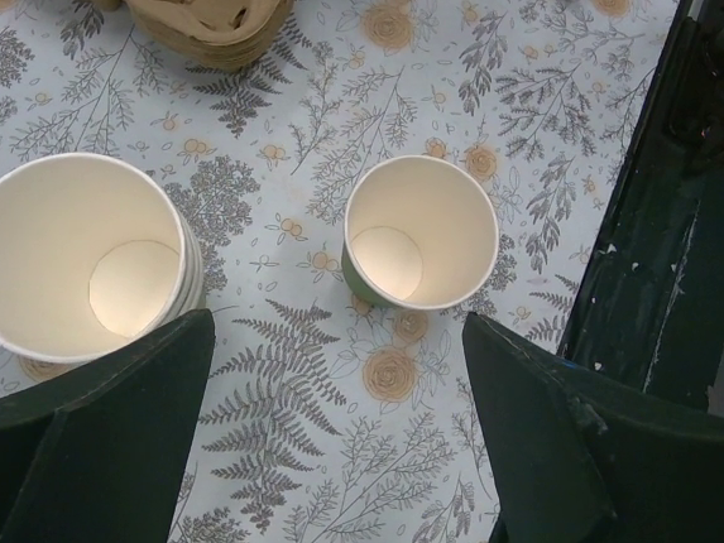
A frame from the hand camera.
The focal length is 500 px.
Q: Find the depth of pixel [63, 164].
A: about 20.4cm
Q: Give me the direct distance from pixel [556, 514] to pixel [450, 512].
A: about 29.8cm
Q: If I drew a straight line from pixel [418, 38] to pixel [63, 164], how long would it be?
A: about 32.1cm
Q: Between pixel [180, 172] and pixel [324, 499], what's the distance?
A: about 25.9cm
Q: Of pixel [180, 172] and pixel [464, 210], which one is farther from the camera?
A: pixel [180, 172]
Q: Tell me if pixel [556, 514] is nearer to the camera than 20cm. Answer yes or no.
A: yes
